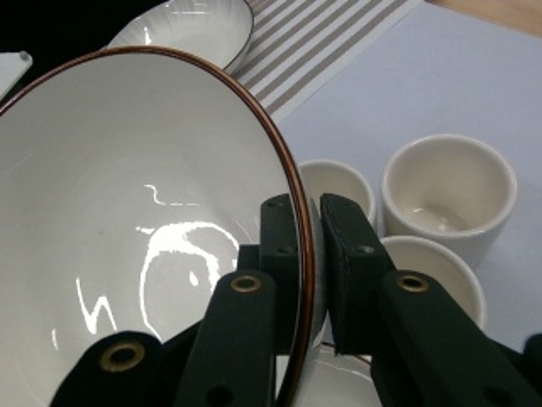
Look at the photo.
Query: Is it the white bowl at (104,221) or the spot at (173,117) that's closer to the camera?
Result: The spot at (173,117)
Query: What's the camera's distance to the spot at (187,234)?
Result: 17.7 centimeters
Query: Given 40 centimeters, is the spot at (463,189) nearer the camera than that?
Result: Yes
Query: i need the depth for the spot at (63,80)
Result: 14.8 centimeters
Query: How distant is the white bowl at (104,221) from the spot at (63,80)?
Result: 6.6 centimeters
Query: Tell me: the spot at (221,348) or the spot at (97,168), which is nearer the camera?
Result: The spot at (221,348)
